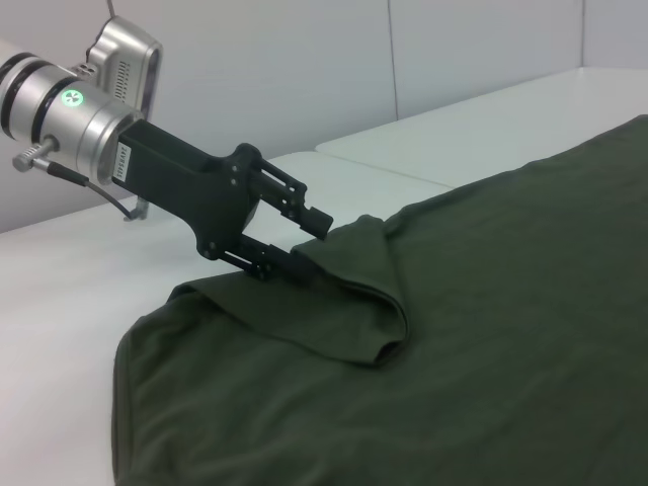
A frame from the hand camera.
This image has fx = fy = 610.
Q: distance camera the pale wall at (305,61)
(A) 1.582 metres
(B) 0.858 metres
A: B
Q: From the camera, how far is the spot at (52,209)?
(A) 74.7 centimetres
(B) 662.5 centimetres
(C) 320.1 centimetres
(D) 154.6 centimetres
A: A
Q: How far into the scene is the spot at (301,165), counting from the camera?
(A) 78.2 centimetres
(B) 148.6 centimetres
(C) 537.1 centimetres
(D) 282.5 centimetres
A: A
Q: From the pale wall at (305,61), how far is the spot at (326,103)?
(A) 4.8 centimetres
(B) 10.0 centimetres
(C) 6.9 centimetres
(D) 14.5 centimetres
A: C
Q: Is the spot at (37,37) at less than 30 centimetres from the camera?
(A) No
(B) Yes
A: A
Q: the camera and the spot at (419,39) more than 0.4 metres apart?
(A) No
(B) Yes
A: B
